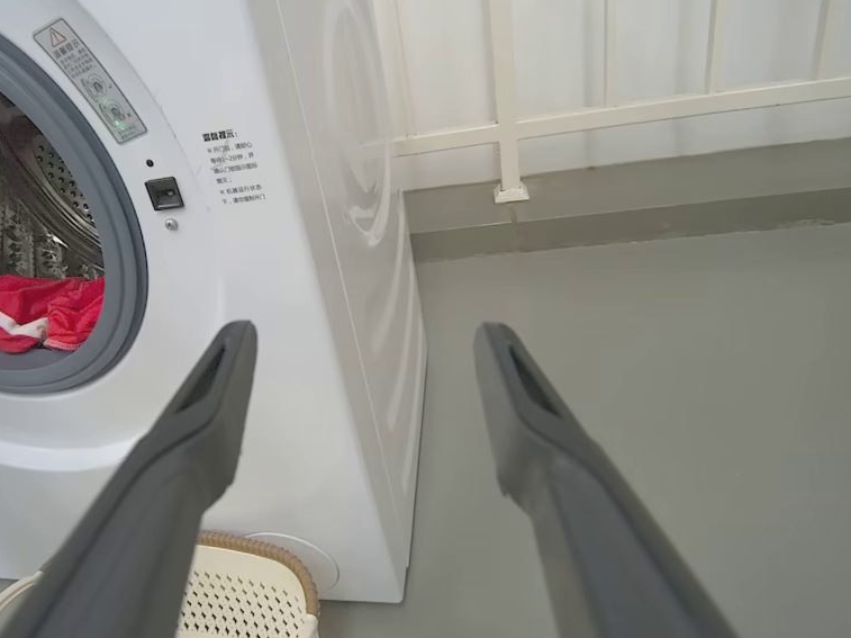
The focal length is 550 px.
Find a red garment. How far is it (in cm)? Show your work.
Pixel: (36, 312)
Opposite edges: (39, 344), (41, 279)
Size in the image = √((41 - 39)² + (344 - 279)²) = 65 px
True size ≈ 6.7 cm
Depth = focal length × true size / size in the image = 550 × 6.7 / 65 = 56.7 cm
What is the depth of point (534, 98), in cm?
113.7
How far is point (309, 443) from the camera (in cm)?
43.7
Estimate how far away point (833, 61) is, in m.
1.000
